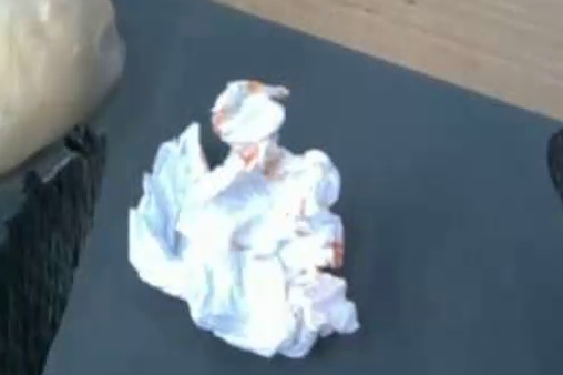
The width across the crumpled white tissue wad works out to 0.067 m.
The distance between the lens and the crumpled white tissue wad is 0.171 m.
